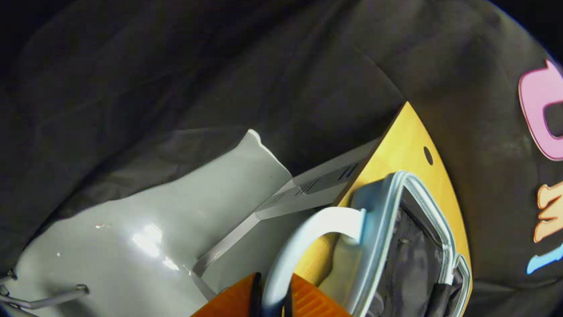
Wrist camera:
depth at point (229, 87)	575 mm
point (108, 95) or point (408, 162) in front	Point (108, 95)
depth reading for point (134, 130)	441 mm
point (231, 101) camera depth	649 mm
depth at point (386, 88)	565 mm
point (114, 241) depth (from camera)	577 mm
